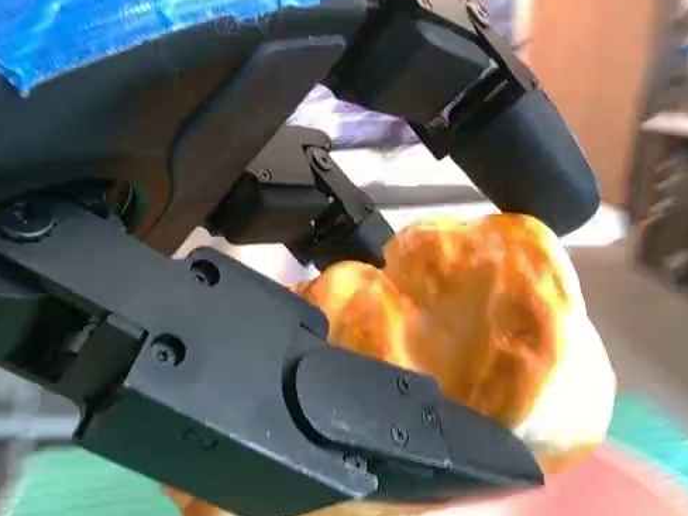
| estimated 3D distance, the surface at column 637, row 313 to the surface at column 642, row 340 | 0.3 meters |
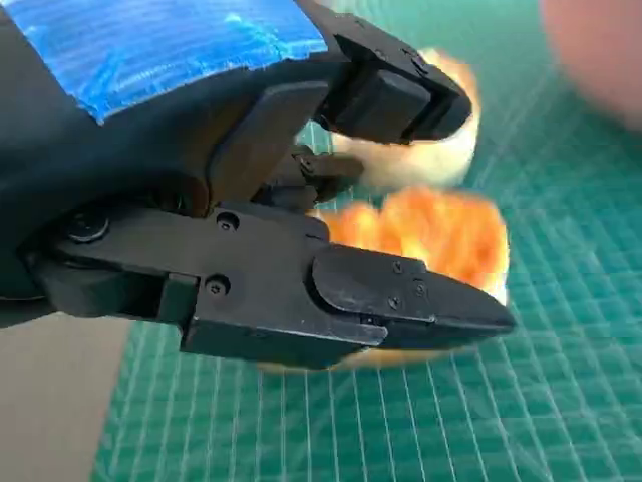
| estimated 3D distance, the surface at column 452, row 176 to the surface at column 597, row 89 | 0.1 meters |
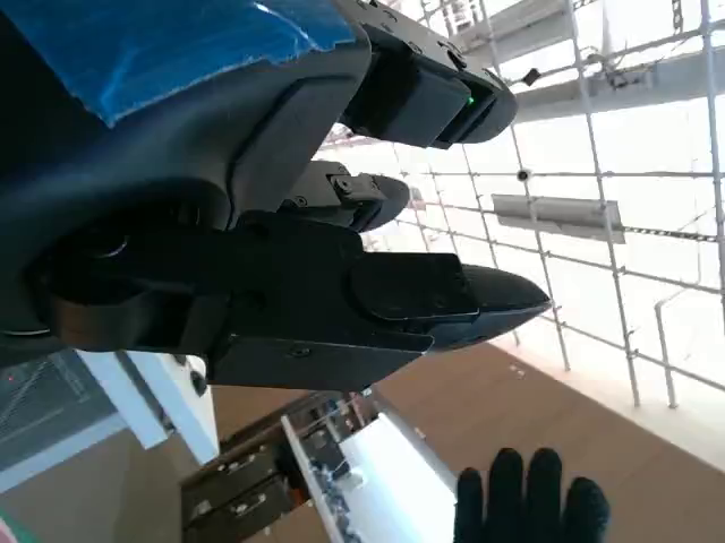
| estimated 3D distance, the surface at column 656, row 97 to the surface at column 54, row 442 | 2.7 meters |
